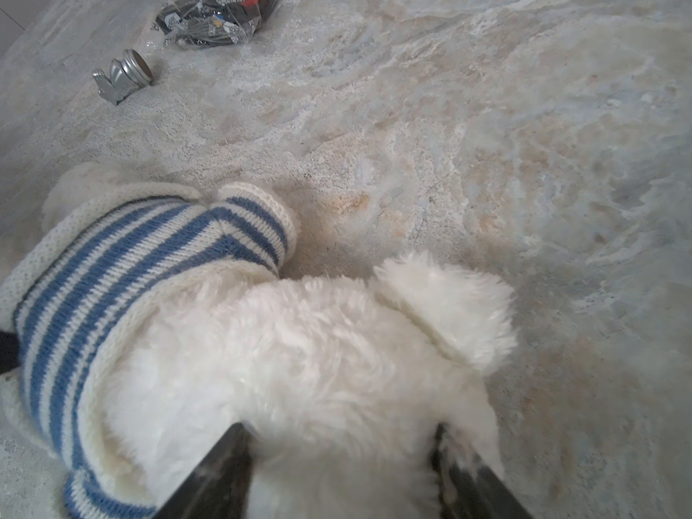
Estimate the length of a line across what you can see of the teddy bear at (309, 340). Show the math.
Real size ≈ 19.2 cm
Edges: (19, 340), (515, 340)
Apparent size = 515 - 19 = 496 px
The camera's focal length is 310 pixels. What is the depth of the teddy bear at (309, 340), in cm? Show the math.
Distance = focal length × real size / apparent size = 310 × 19.2 / 496 = 12.0 cm
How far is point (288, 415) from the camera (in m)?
0.086
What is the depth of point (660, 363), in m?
0.142
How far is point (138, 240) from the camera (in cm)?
12.8
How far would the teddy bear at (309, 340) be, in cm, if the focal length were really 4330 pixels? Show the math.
Distance = focal length × real size / apparent size = 4330 × 19.2 / 496 = 167.6 cm
